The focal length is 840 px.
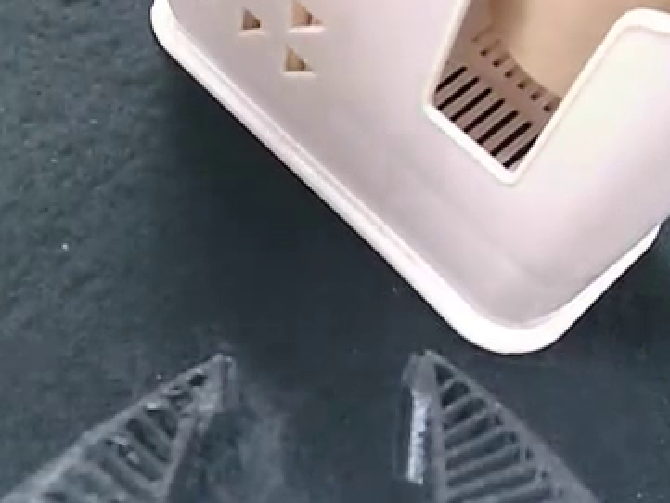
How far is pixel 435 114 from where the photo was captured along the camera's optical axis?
17.0cm

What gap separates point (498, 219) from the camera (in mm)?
174

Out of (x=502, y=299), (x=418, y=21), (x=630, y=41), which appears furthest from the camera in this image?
(x=502, y=299)

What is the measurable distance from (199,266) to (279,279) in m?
0.019

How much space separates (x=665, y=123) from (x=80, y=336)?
5.05 inches

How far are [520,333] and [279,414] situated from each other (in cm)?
6.2

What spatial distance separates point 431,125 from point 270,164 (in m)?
0.056

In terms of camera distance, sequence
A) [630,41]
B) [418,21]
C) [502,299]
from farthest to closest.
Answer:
[502,299]
[418,21]
[630,41]

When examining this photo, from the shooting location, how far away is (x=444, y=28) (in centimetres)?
14.9

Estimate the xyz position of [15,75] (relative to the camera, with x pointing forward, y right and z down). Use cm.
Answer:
(21.5, -8.3, -4.6)

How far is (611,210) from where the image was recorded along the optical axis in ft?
0.504

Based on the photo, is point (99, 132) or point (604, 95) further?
point (99, 132)

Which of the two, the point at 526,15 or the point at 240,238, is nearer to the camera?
the point at 526,15

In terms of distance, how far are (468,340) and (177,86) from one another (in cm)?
9.9

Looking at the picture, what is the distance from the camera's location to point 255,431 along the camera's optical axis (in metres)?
0.184

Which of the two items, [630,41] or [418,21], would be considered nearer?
[630,41]

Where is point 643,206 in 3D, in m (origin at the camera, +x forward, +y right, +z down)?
(0.151, 0.054, -0.008)

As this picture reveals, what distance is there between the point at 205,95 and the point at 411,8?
0.082 m

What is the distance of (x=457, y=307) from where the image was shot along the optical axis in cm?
20.3

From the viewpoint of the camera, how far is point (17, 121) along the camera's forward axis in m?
0.210

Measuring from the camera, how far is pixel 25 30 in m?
0.221

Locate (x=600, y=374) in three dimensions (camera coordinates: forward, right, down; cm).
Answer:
(20.5, 6.3, 2.9)

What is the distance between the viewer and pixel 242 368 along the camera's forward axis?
189mm
